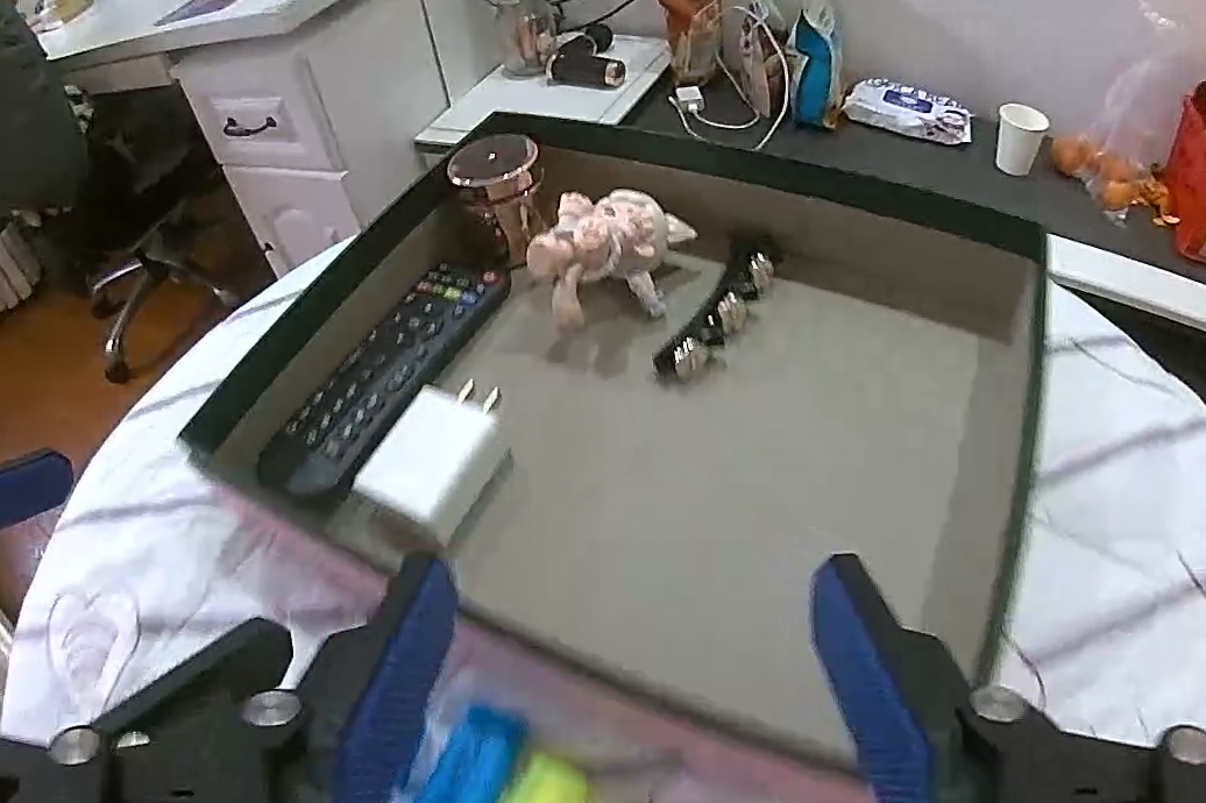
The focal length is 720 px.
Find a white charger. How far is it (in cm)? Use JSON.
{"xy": [437, 462], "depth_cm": 25.2}
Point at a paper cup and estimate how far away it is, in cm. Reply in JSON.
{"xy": [1023, 137], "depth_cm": 84.2}
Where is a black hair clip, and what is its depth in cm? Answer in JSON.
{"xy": [718, 317], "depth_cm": 30.1}
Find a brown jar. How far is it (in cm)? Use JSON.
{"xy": [497, 197], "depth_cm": 32.0}
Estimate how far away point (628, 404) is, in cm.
29.0
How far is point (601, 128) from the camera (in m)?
0.33
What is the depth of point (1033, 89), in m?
0.90
